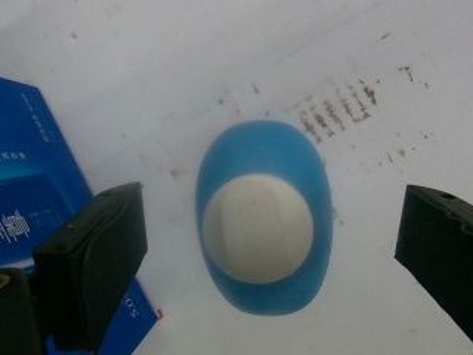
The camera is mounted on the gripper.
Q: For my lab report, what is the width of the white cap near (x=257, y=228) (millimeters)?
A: 31 millimeters
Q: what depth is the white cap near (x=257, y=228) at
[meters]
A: 0.087 meters
